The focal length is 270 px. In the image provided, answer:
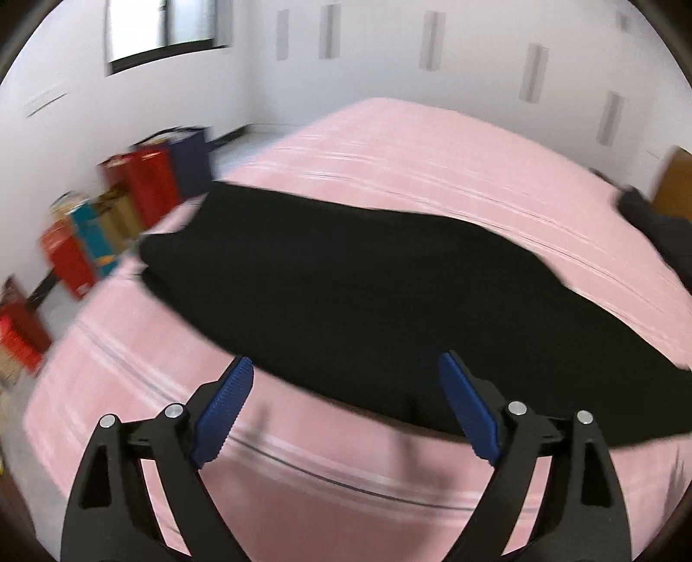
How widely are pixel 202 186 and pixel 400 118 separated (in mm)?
1151

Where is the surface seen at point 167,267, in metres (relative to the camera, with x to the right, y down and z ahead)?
(-0.176, -0.014, 0.226)

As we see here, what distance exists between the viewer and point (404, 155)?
1.593 ft

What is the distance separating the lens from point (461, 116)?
965 millimetres

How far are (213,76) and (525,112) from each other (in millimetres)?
2364

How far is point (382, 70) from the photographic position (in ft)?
4.87

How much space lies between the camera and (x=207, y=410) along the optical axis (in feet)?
0.23

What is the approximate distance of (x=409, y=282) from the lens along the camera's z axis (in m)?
0.23

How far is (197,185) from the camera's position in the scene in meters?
1.28

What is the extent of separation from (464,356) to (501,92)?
6.675 feet

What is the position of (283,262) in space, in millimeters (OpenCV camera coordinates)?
(-55, -18, 241)

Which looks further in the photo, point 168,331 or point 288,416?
point 168,331

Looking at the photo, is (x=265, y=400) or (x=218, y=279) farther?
(x=218, y=279)

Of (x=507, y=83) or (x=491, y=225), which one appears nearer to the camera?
(x=491, y=225)

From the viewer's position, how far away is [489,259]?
25.7cm

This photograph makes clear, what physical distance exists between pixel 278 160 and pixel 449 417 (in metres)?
0.45

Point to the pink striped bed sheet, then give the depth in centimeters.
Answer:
(389, 143), 53.0 centimeters

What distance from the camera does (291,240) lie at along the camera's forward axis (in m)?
0.26
